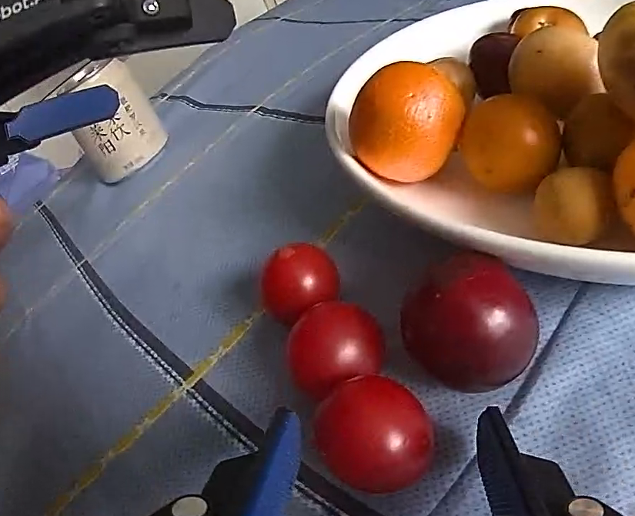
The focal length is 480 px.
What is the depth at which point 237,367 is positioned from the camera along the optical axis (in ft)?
0.583

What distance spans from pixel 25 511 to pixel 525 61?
0.291 meters

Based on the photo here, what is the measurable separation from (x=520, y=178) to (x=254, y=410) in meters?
0.125

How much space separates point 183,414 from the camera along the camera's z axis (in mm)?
171

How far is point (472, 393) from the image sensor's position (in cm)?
13.0

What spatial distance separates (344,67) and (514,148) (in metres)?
0.230

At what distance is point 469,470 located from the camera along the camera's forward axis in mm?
118

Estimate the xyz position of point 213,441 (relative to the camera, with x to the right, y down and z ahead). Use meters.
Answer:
(-0.039, 0.064, 0.157)

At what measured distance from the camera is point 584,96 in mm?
151

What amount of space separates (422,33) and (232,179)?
0.479ft

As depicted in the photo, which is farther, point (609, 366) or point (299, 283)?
point (299, 283)

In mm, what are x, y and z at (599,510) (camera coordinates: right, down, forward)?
(48, 44, 63)

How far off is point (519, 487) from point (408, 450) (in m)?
0.039

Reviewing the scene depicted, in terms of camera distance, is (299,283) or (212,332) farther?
(212,332)

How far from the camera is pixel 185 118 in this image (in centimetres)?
39.7

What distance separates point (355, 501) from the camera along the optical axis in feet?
0.407

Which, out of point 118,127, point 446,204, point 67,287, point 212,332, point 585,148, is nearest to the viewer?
point 585,148

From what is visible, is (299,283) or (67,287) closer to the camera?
(299,283)

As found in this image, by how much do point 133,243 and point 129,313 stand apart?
0.205 ft

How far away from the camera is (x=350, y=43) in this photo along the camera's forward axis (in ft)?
1.266

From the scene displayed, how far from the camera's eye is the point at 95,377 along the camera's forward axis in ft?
0.677

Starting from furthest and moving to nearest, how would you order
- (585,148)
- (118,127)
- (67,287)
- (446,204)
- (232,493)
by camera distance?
(118,127) → (67,287) → (446,204) → (585,148) → (232,493)

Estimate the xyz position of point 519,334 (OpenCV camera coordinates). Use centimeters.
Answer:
(5.3, 2.0, 11.6)
